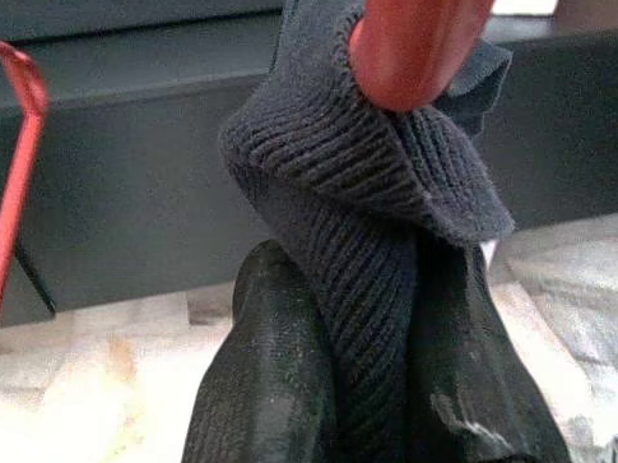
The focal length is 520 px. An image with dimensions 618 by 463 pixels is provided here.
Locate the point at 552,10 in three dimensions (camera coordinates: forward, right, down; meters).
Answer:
(0.639, 0.306, -0.277)

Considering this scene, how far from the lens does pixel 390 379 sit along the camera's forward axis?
6.3cm

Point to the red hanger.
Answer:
[424, 0]

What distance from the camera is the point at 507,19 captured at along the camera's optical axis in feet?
2.084

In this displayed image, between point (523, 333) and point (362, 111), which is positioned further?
point (523, 333)

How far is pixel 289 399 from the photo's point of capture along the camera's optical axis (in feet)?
0.180

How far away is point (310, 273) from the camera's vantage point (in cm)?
6.6

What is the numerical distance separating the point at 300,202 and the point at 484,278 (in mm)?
28

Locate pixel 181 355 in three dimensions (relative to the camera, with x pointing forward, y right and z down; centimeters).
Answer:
(87.4, -21.4, 20.9)

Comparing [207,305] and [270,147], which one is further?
[207,305]

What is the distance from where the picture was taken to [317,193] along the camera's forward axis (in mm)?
63

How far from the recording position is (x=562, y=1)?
672mm

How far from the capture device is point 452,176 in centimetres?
6.3

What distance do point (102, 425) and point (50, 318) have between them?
196 mm

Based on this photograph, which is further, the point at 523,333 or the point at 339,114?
the point at 523,333

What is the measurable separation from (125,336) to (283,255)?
2.984 feet

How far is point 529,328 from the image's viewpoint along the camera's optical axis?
87.8 cm

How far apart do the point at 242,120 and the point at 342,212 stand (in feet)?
0.065
